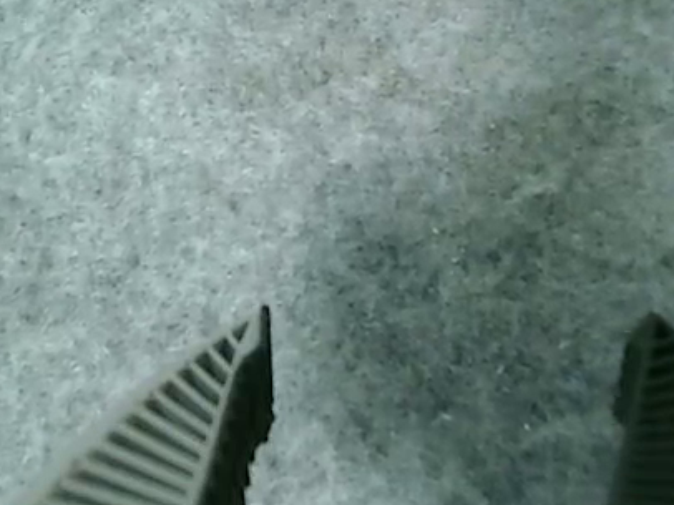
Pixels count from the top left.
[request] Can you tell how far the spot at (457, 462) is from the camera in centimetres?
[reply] Maybe 15.2 centimetres.
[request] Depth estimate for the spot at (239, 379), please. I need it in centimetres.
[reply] The spot at (239, 379) sits about 10.6 centimetres away.
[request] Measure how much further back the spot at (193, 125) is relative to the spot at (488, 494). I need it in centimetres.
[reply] By about 2.5 centimetres.
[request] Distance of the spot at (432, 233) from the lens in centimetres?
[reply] 16.0 centimetres or so.
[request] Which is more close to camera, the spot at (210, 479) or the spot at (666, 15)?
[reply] The nearer one is the spot at (210, 479).
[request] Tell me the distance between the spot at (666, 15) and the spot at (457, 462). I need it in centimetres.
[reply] Roughly 10.4 centimetres.
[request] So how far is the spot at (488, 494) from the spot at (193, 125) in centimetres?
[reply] Around 10.3 centimetres.
